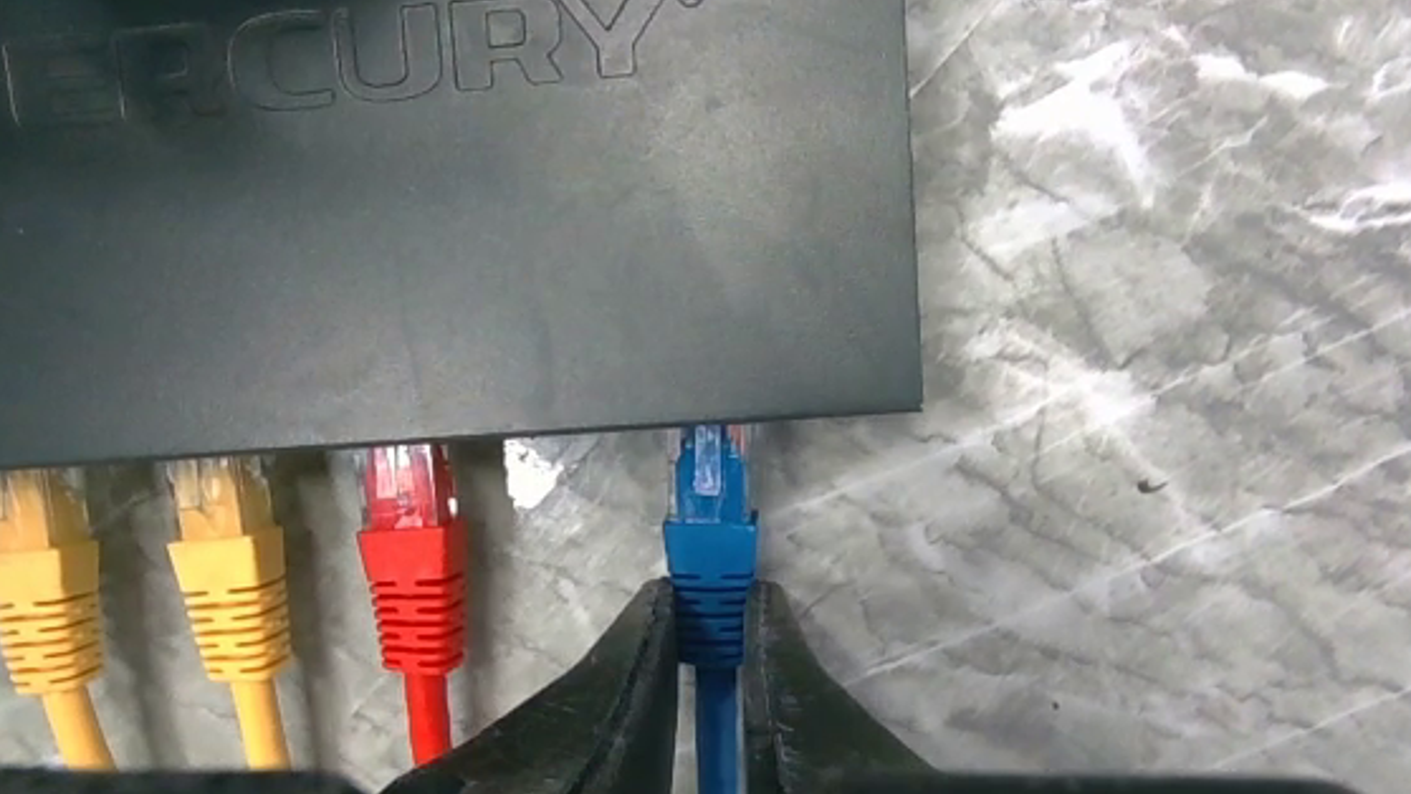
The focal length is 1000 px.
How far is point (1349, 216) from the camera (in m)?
0.144
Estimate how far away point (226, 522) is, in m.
0.143
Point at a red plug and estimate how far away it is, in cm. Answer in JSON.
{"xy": [413, 537], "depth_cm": 14.1}
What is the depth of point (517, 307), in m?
0.128
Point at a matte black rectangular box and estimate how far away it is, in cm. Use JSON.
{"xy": [329, 158], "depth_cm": 12.7}
